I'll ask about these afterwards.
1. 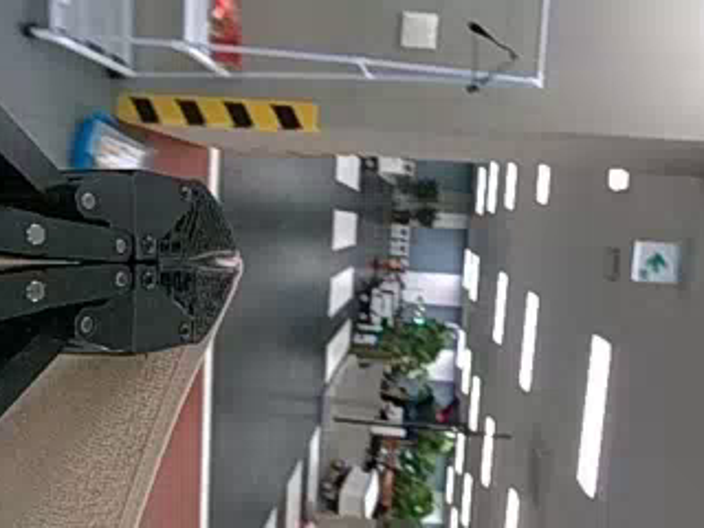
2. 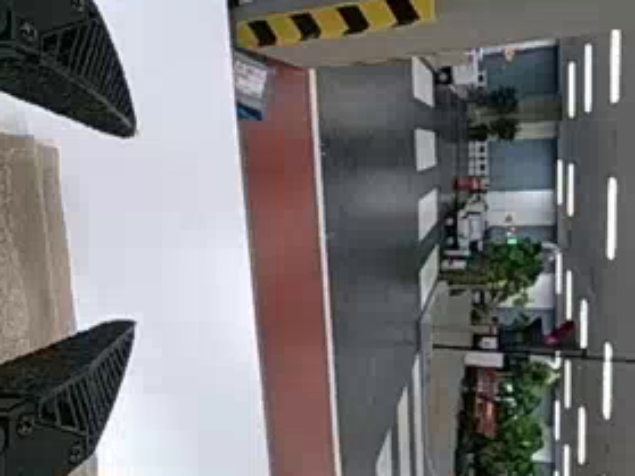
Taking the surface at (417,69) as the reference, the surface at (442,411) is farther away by 5ft.
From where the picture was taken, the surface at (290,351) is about 9ft away.
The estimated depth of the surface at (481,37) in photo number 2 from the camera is 7ft.
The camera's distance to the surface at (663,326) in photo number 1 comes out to 9ft.
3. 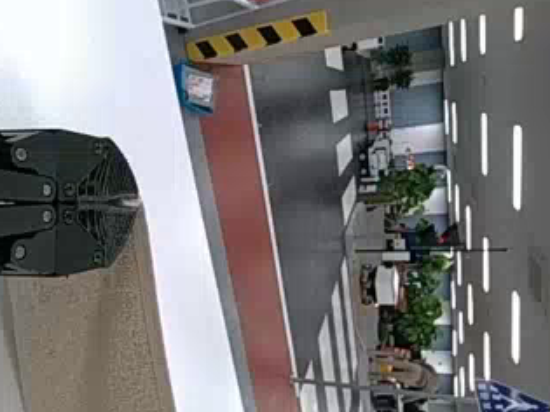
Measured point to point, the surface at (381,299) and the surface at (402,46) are 30ft apart.
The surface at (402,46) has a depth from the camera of 41ft.
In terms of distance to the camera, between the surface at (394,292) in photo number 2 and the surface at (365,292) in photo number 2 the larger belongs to the surface at (394,292) in photo number 2.
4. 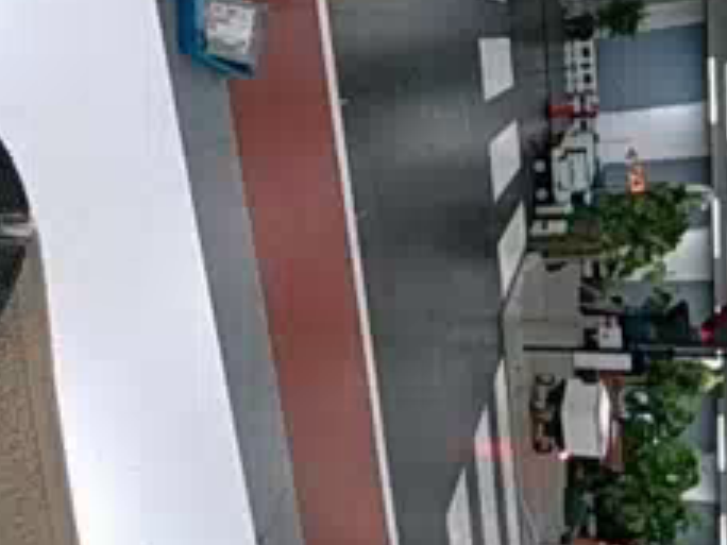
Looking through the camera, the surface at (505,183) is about 23ft away.
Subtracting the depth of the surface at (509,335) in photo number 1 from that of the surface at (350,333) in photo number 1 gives 4ft.
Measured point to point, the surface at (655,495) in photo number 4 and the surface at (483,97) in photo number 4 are 22ft apart.
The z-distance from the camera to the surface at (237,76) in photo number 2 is 6ft.
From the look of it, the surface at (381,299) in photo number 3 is 25ft from the camera.
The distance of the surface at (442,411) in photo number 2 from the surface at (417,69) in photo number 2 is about 17ft.
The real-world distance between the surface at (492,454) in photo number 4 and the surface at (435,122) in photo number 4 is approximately 9ft.
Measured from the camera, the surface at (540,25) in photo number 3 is 15ft away.
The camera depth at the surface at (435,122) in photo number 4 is 15ft.
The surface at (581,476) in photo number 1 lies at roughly 12ft from the camera.
